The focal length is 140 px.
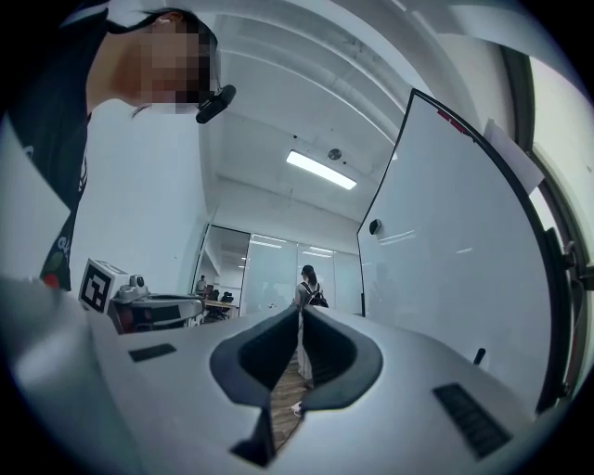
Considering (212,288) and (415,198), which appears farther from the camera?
(212,288)

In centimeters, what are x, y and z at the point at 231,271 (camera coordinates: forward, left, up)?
(269.0, 138.5, -70.3)

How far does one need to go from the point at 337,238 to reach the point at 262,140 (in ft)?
9.435

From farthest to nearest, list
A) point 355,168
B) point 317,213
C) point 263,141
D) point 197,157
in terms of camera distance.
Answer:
point 317,213, point 355,168, point 263,141, point 197,157

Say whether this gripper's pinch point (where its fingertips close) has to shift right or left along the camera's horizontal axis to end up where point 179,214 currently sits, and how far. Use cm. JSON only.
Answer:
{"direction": "left", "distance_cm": 138.8}

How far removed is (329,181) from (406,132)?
2.520 metres

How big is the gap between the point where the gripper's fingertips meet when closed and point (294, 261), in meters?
3.009

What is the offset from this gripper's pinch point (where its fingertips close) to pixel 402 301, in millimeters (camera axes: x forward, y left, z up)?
(417, -486, -245)

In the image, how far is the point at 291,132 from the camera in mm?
1850

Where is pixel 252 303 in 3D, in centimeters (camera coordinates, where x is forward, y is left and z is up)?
(247.8, 87.8, -128.2)

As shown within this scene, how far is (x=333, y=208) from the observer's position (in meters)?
3.620

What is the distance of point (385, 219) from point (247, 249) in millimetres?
2590

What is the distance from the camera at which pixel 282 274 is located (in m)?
2.888

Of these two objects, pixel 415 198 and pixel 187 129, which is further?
pixel 187 129

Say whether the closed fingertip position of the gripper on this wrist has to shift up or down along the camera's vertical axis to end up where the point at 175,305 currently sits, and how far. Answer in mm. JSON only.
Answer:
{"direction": "down", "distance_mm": 39}

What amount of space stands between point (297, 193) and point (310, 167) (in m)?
1.319

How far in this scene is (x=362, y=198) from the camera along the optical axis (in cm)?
314.4

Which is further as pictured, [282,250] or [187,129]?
[282,250]

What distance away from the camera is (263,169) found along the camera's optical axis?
2.563m

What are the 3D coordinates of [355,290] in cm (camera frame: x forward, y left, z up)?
(352.6, -156.9, -146.1)

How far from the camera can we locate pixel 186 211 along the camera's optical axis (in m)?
1.500

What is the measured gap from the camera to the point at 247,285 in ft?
8.363

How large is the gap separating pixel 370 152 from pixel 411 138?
213.4cm

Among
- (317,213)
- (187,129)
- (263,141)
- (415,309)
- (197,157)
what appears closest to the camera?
(415,309)

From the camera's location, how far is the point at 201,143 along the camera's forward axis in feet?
5.502

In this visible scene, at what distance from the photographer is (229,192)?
2.851 meters

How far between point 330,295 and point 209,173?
12.497 ft
